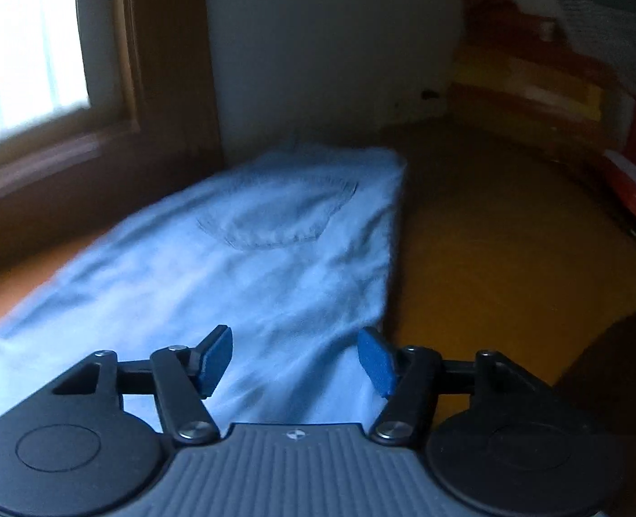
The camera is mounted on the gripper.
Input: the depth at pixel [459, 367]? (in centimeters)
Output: 9.2 cm
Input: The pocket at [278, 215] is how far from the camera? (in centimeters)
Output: 28.8 cm
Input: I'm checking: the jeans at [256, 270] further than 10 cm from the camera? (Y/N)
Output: Y
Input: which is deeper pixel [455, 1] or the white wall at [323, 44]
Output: pixel [455, 1]
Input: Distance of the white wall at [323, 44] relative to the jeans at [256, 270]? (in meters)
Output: 0.500 m
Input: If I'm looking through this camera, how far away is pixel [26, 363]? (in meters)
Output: 0.153 m
